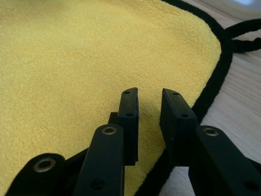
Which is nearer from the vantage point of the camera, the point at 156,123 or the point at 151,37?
the point at 156,123

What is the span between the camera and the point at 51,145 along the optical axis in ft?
0.30

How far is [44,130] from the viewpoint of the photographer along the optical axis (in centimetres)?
9.6

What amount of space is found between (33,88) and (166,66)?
0.283 feet

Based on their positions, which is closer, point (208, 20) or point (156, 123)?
point (156, 123)

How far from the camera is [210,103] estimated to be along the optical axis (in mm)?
113

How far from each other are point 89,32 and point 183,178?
0.12 meters

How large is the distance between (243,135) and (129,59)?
0.302ft

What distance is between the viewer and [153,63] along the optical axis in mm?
124

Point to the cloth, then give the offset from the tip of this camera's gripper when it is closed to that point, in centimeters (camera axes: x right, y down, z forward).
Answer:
(56,61), offset (-6.3, -3.4, 1.1)

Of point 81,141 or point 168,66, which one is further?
point 168,66

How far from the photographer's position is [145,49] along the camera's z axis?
0.432 feet

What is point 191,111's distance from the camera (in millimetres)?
76

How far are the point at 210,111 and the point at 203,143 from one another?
0.202 feet

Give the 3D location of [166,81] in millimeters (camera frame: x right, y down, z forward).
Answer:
(24, -11, 114)

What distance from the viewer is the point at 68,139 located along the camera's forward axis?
0.09m

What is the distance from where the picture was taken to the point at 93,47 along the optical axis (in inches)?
5.21

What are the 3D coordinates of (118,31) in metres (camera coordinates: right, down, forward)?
(-0.009, -0.054, 0.144)
